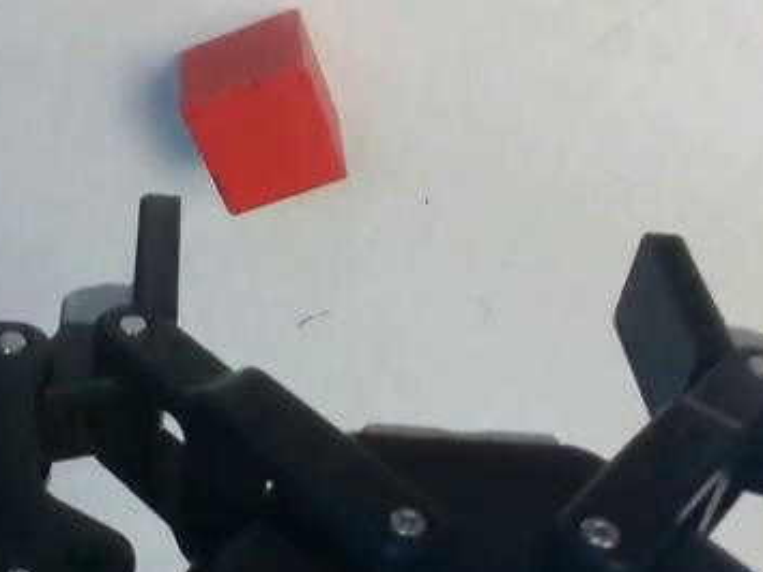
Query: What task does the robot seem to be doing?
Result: The robot seems to be reaching for a red block to pick it up.
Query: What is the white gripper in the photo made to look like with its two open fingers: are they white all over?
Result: No, the gripper is black.
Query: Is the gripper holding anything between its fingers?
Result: No, it's empty.
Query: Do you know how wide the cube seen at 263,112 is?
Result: Roughly 5.3 cm.
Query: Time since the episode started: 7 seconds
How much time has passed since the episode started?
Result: 7 seconds
